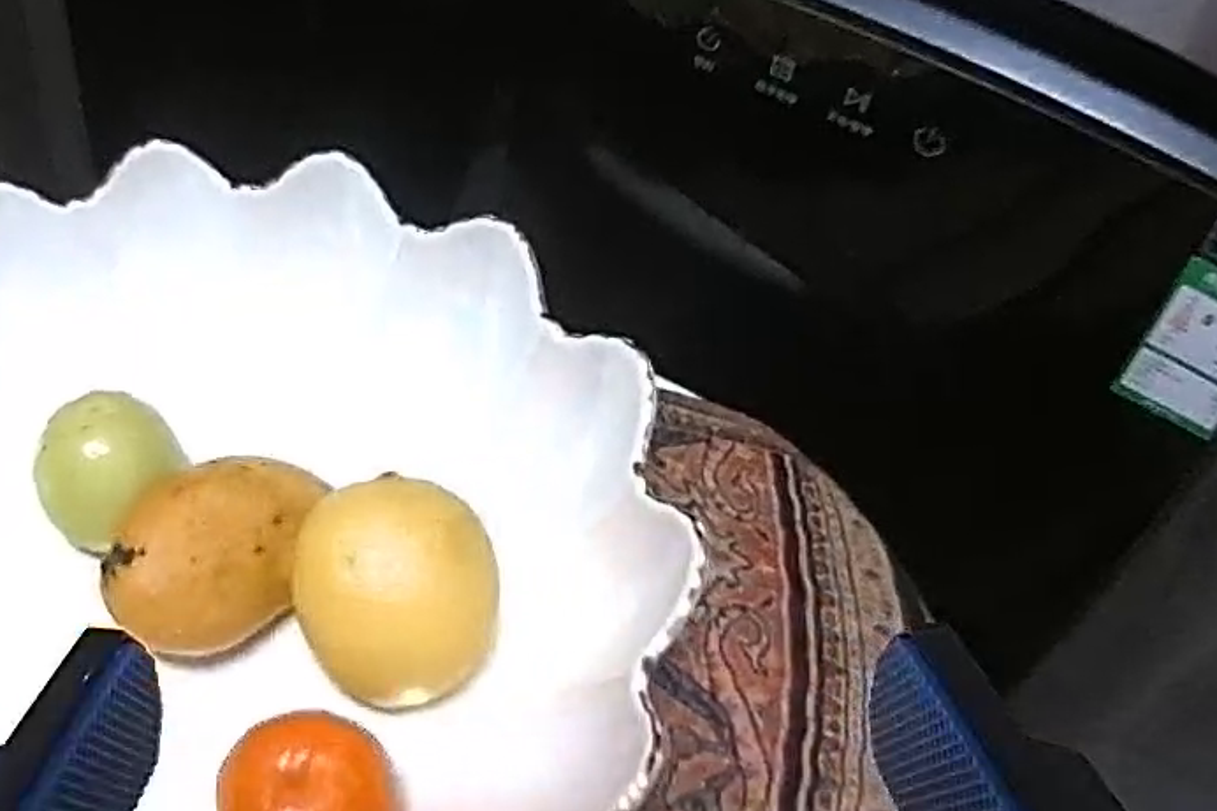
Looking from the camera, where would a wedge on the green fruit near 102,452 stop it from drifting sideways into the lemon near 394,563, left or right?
right

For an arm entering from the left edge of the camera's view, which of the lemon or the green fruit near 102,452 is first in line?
the green fruit

